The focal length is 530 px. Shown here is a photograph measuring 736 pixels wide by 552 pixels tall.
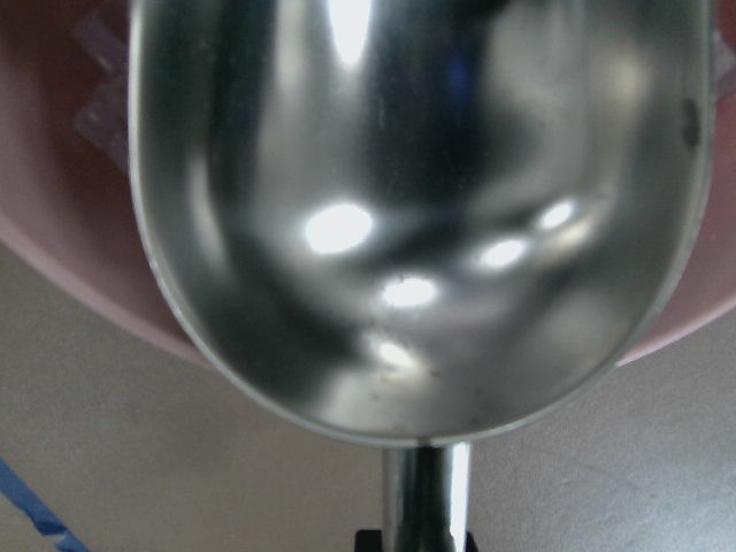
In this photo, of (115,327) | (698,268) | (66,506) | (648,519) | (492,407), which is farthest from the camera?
(648,519)

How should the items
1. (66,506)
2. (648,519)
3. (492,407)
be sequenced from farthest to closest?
(648,519) → (66,506) → (492,407)

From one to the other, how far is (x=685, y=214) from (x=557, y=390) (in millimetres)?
41

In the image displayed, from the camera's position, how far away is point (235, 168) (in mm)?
103

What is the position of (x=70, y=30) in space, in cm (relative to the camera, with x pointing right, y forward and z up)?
(-6.3, 11.2, 5.2)

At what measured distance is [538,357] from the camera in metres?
0.103

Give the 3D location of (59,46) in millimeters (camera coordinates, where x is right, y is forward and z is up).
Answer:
(-64, 110, 47)

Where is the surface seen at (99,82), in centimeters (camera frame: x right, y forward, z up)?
(-5.9, 11.6, 4.2)

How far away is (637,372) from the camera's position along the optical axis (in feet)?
0.773

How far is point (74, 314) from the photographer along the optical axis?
0.190m

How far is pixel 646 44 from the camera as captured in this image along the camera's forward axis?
98mm

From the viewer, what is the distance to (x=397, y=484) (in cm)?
10.4

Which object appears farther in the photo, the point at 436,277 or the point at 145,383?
the point at 145,383

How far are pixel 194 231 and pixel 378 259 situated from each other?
0.036 m

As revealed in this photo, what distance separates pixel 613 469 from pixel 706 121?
0.206m

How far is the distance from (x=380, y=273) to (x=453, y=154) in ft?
0.092

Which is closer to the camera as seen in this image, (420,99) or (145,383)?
(420,99)

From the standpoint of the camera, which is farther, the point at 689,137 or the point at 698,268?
the point at 698,268

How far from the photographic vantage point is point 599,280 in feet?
0.341

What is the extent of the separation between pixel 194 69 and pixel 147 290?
4.3cm

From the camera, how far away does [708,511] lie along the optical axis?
27.4 cm

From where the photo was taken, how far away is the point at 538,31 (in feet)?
0.331

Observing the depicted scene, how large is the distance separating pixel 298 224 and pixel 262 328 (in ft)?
0.071
